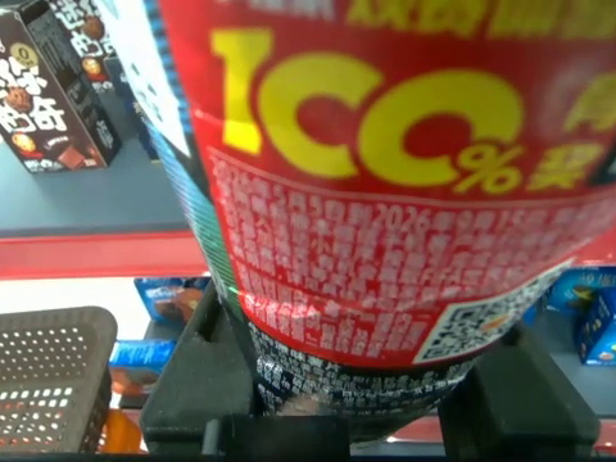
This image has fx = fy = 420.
**Which has the lower depth value, pixel <556, 412> or pixel <148, 229>?**
Pixel <556, 412>.

**Where along the depth axis is pixel <126, 148>, counting from the camera? No need to be exact.**
About 41 cm.

**Can you tell how far pixel <35, 140> is from the camera? No need to be exact.**
About 38 cm.

**Tell me the distance from the camera to pixel <161, 325>. No need to be exact.**
About 67 cm.

**Distance of pixel <7, 175> from the lens? No need to be exact.**
About 41 cm.

